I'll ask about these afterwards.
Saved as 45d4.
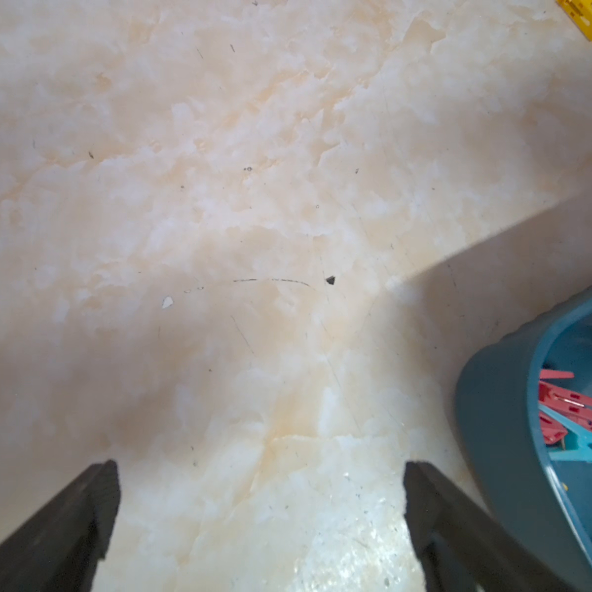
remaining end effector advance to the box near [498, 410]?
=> 55 mm
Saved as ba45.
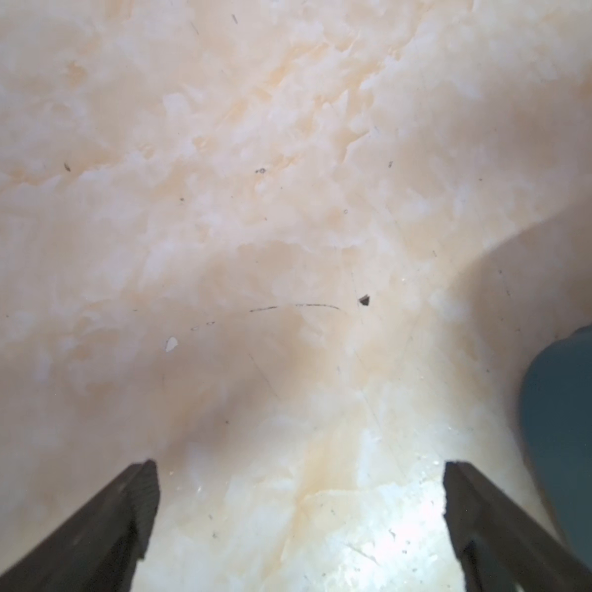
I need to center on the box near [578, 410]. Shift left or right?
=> right
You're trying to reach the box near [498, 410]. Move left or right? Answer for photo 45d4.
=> right
